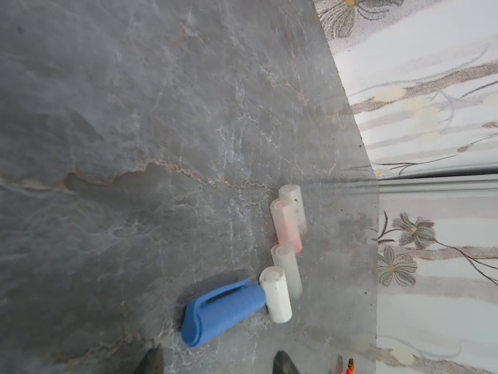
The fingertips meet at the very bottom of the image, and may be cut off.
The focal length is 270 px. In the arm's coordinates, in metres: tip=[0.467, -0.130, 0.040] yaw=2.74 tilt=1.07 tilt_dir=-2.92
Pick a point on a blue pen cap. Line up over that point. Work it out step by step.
Blue pen cap: pixel (225, 306)
Spot straight below the gripper: (170, 345)
Error right in the image ≈ 0.029 m
Error up in the image ≈ 0.009 m
Image right, in the arm's axes = (cos(yaw), sin(yaw)) = (cos(2.74), sin(2.74)) = (-0.920, 0.391)
Image up, in the arm's axes = (-sin(yaw), cos(yaw)) = (-0.391, -0.920)
Move = error right * image right + error up * image up = 0.029 * (-0.920, 0.391) + 0.009 * (-0.391, -0.920) = (-0.030, 0.003) m
Goal = tip + move = (0.467, -0.130) + (-0.030, 0.003) = (0.437, -0.127) m
Length of the move = sqrt((-0.030)^2 + 0.003^2) = 0.030 m
Lined up to begin with (within 0.02 m)? 0.030 >= 0.02, so no
